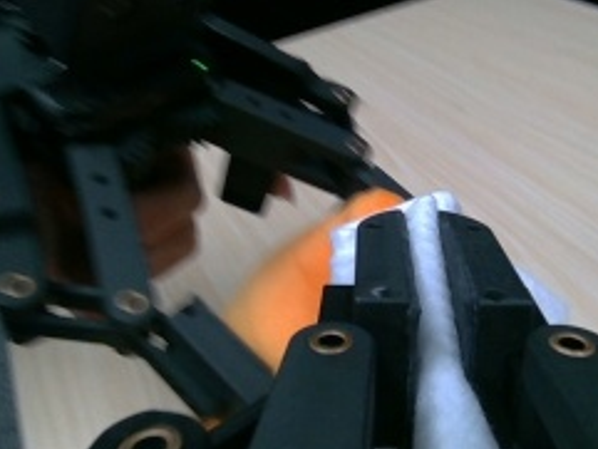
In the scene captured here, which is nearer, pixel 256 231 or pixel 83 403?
pixel 83 403

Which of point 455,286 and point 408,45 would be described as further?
point 408,45

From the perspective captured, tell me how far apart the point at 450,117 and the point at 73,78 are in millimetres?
323

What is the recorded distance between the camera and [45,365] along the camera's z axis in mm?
289

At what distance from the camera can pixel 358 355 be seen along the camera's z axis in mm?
66

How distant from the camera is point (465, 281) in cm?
8.1

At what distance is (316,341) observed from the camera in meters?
0.070

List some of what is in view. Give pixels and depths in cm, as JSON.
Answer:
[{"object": "orange toy", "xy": [303, 279], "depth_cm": 12.7}]

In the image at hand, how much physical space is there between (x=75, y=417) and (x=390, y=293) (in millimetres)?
234

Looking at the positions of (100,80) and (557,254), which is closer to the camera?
(100,80)

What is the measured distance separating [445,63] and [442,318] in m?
0.446

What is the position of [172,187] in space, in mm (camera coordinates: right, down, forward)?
(-43, -13, 196)

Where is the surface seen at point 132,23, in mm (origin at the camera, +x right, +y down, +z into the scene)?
(-43, -53, 148)

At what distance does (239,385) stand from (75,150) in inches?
2.91

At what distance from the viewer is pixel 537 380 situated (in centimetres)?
6.1

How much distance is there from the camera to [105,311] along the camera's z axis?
122mm

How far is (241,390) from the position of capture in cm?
11.8

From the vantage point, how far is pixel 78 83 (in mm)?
150
